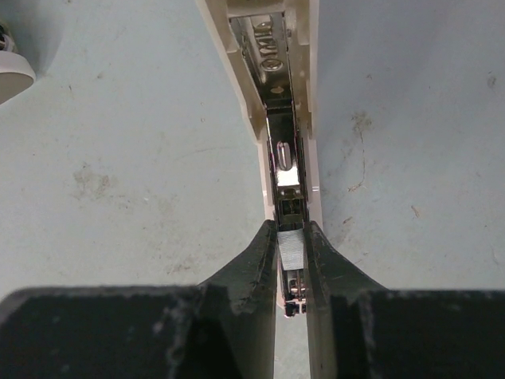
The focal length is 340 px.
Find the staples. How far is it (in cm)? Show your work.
Location: (289, 250)
Endpoints: (289, 230), (294, 270)
Span in the image = sqrt((294 - 289)^2 + (270 - 230)^2) = 40 px
True span: about 1.9 cm
Distance from the camera = focal length * true span / span in the image = 340 * 1.9 / 40 = 16.1 cm
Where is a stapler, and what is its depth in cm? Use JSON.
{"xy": [274, 116], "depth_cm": 13.2}
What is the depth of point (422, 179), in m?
0.184
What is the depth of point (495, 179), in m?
0.184
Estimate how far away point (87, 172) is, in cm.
18.5
